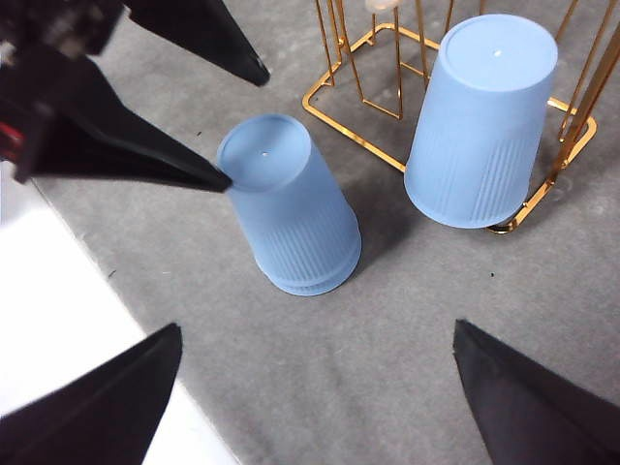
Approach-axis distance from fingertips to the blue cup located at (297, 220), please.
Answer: Along where the gripper points, the separation between its tips and the blue cup located at (297, 220) is 14.0 centimetres.
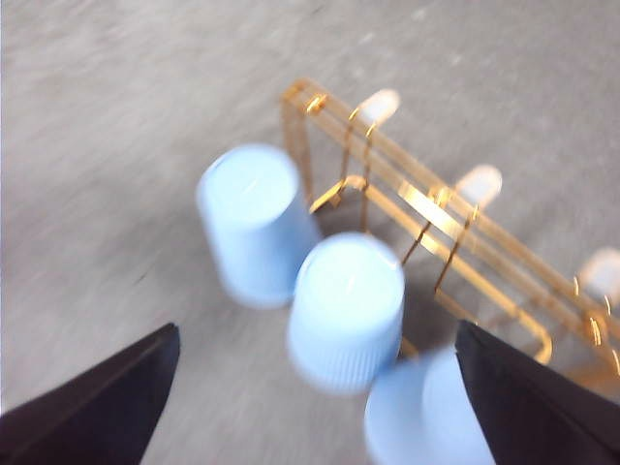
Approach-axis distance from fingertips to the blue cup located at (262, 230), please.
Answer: Along where the gripper points, the separation between its tips and the blue cup located at (262, 230) is 12.5 centimetres.
